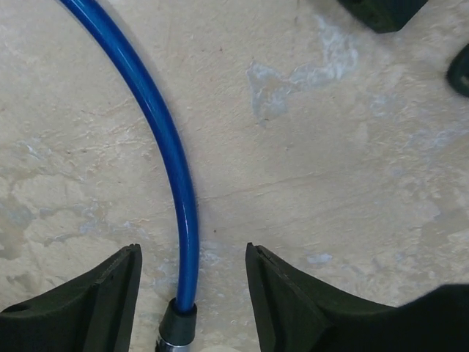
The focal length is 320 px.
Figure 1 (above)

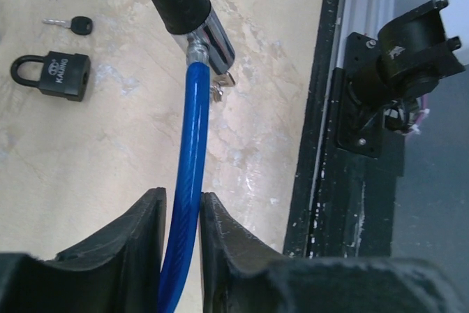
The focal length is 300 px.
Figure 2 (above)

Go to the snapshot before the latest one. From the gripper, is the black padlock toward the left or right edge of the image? Right.
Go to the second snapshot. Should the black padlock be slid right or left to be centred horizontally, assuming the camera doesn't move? Right.
